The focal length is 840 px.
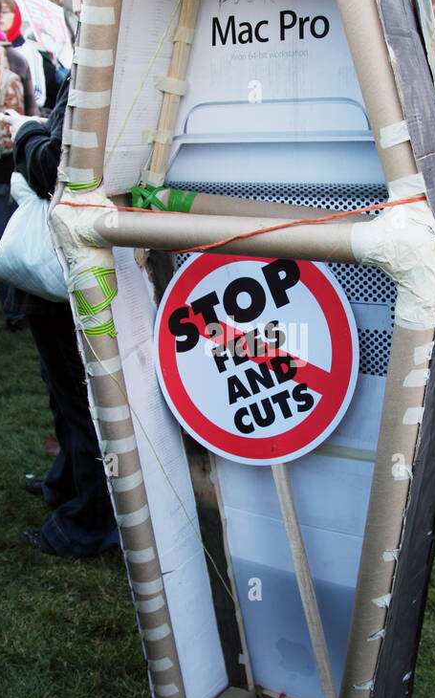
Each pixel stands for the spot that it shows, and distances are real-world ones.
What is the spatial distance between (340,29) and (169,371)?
36.9 inches

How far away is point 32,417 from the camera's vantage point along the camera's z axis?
4.74 m

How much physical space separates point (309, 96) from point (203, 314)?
0.60m

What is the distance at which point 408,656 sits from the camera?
215 cm

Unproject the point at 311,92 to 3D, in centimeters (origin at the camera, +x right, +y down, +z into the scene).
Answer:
(21, -56, 185)

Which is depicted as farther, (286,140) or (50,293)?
(50,293)

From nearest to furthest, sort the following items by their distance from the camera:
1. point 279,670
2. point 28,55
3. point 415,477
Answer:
point 415,477, point 279,670, point 28,55

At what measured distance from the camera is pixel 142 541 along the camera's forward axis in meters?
2.16

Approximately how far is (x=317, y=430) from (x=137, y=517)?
0.52m

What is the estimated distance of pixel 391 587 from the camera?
5.82ft

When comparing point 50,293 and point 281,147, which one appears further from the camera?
point 50,293

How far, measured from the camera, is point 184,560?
2.36 metres

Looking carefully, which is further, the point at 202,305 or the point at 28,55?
the point at 28,55

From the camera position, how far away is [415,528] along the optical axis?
1.84 m

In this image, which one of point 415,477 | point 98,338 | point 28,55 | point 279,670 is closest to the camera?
point 415,477

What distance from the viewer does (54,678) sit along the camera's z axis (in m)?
2.73

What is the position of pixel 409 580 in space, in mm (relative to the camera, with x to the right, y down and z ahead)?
(448, 541, 1913)

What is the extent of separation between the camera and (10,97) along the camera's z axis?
508cm

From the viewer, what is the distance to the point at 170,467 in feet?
7.55

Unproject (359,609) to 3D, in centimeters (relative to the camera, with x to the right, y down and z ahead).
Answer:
(32, 58, 183)

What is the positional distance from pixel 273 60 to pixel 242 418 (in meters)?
0.86

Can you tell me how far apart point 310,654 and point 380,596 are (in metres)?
0.72

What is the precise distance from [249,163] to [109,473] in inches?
32.9
